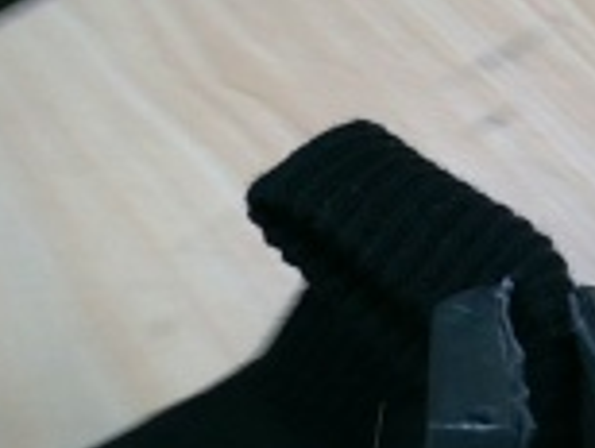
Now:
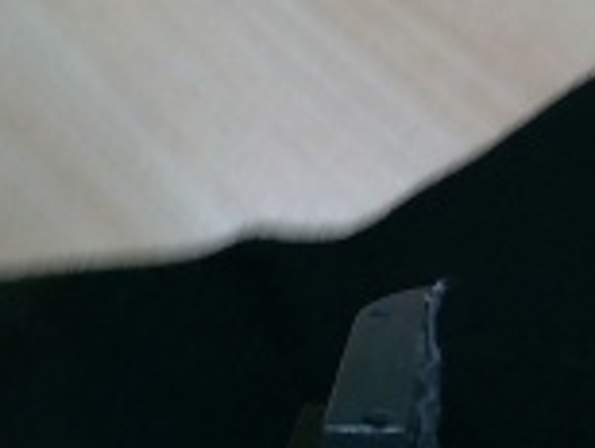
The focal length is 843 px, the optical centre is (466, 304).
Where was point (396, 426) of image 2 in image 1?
on the gripper
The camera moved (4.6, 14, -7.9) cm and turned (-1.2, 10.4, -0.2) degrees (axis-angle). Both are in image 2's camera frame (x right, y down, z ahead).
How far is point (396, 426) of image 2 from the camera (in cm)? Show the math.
Same point in image 1: it moves with the camera, so can't triangulate
Depth by eye ≈ 7.4 cm
